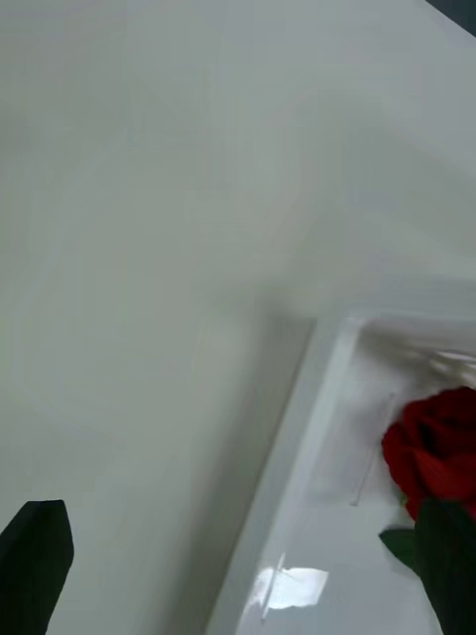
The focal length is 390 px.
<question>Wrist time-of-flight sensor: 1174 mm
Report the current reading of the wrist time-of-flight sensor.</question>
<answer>The wrist time-of-flight sensor reads 1174 mm.</answer>
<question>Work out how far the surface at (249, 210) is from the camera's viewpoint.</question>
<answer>Its depth is about 21.5 cm.</answer>
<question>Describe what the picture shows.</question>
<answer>A gripper with dark fingertips is above a pale surface, with a red flower lying in a white tray at the right.</answer>
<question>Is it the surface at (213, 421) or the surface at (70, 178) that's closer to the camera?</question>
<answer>The surface at (70, 178) sits closer.</answer>
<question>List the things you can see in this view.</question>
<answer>A red rose with a green leaf, a white tray, a pale surface and two dark gripper fingertips.</answer>
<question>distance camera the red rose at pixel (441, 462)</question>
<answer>21.0 cm, roughly.</answer>
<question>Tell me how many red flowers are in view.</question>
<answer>Just one.</answer>
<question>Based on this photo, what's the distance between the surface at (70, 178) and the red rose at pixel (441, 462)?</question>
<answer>approx 24.2 cm</answer>
